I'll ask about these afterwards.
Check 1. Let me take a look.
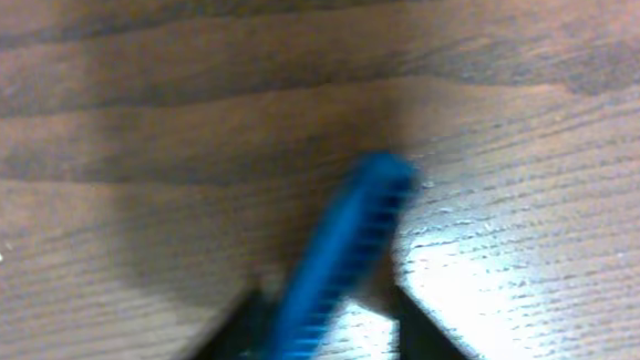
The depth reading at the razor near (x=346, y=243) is 82 millimeters.
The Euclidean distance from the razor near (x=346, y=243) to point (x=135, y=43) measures 64 millimeters.
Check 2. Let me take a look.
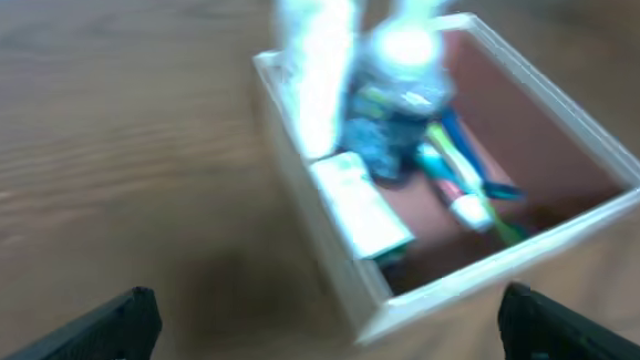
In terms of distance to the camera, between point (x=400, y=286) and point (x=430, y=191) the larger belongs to point (x=430, y=191).
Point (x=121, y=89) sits 356 millimeters from the camera.
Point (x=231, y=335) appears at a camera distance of 236 millimeters.
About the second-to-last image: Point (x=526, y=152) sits 84 millimeters from the camera.
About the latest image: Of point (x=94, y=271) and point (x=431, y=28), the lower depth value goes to point (x=431, y=28).
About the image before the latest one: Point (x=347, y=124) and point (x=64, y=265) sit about 83 millimeters from each other.
